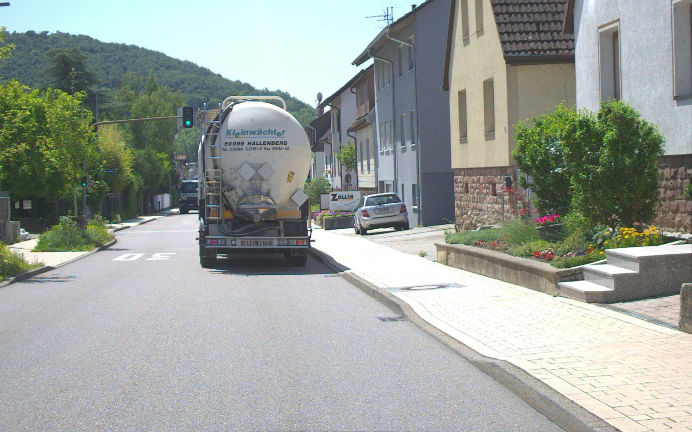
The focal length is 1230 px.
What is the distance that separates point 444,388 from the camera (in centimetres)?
979

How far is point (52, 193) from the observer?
57.7 meters

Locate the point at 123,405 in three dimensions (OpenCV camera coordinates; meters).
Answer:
(-1.61, 1.41, 9.03)

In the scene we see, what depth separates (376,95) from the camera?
204 ft

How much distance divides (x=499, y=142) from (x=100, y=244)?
14.3 metres

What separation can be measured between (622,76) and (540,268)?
6144 millimetres

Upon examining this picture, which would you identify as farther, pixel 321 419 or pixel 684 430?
pixel 321 419

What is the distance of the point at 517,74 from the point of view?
96.5 ft

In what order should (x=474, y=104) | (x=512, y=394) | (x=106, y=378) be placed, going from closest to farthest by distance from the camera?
(x=512, y=394) → (x=106, y=378) → (x=474, y=104)

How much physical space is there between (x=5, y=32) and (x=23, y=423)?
1955cm

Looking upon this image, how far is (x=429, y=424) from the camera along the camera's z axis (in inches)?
325

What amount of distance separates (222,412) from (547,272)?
8859 mm

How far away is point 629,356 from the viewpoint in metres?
10.4

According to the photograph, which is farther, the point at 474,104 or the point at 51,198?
the point at 51,198

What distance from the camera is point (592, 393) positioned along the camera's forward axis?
8.59m

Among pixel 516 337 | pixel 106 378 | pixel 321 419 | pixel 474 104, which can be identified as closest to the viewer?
pixel 321 419

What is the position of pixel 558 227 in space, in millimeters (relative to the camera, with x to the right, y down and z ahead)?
(3349, 248, 19247)

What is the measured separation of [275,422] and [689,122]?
11594 mm

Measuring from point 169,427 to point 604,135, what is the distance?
10.8 meters

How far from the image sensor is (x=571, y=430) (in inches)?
312

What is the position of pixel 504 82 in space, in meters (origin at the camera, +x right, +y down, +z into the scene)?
(4.16, -3.34, 32.10)

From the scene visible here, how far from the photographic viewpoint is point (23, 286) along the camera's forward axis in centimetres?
2299

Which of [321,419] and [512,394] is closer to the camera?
[321,419]
